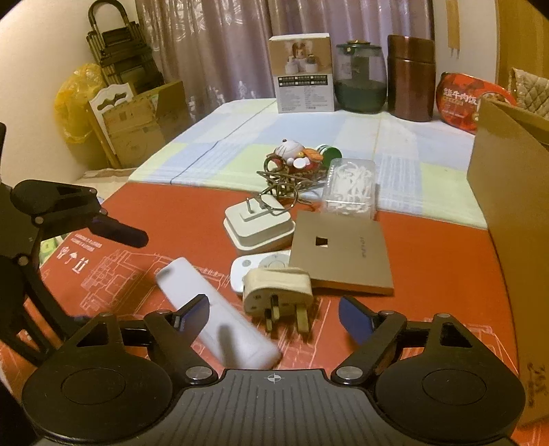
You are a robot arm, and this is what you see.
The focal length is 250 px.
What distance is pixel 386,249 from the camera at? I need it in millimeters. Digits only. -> 219
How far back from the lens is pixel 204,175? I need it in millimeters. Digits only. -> 386
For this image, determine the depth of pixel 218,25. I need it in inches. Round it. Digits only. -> 45
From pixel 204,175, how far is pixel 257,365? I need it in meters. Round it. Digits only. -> 0.31
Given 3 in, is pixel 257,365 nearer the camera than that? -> no
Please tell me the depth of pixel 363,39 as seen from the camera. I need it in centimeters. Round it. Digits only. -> 98
